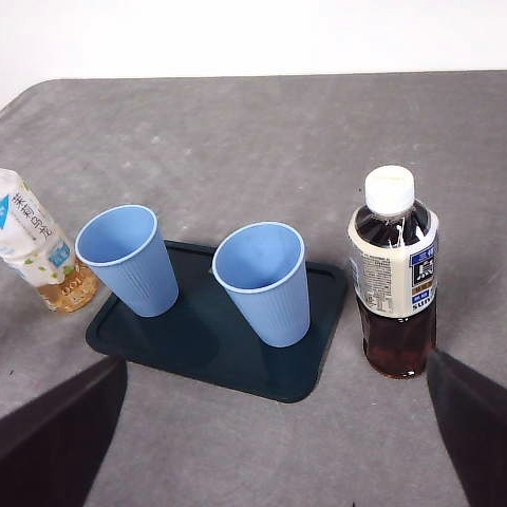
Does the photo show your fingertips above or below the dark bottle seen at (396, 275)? Below.
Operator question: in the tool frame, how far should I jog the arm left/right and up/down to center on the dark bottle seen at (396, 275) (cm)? Right 8.1 centimeters / down 5.9 centimeters.
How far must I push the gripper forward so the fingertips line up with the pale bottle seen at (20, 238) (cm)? 35.2 centimeters.
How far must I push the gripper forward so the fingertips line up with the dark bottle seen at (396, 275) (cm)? 19.1 centimeters.
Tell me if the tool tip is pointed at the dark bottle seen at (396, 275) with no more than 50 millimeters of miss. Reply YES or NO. NO.
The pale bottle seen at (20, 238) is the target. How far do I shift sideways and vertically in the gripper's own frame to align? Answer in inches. Left 10.2 inches / down 3.5 inches.
